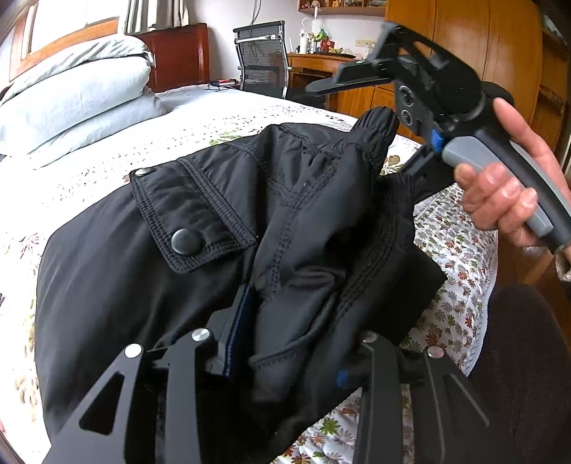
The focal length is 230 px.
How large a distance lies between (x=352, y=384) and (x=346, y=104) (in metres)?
1.98

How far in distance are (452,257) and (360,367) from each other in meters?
0.24

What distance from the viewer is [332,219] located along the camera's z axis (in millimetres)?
95

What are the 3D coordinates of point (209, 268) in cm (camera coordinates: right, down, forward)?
(-4.2, 2.0, 12.0)

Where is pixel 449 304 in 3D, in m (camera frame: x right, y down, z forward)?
(0.172, 0.074, 0.186)

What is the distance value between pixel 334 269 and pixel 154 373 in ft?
0.27

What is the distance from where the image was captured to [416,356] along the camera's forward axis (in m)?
0.07

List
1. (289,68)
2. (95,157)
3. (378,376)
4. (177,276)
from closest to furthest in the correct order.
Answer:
1. (378,376)
2. (177,276)
3. (95,157)
4. (289,68)

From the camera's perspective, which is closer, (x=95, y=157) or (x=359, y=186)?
(x=359, y=186)

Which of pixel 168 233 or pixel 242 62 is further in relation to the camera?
pixel 242 62

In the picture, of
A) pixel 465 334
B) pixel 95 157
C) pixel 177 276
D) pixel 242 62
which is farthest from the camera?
pixel 242 62

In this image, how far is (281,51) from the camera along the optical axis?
40.97 inches

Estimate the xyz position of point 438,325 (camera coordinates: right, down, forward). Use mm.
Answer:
(147, 88, 171)

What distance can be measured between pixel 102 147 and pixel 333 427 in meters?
0.86

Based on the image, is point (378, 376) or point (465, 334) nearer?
point (378, 376)

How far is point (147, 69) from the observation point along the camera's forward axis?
0.58m

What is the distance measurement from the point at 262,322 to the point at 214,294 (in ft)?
0.12

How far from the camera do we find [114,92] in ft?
1.75

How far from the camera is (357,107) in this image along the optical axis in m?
1.59

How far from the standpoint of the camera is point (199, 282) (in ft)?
0.38

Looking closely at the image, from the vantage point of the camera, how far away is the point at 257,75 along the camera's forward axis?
132.3 cm

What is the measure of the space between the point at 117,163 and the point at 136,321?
51.9 centimetres

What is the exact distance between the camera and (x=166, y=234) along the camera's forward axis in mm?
119
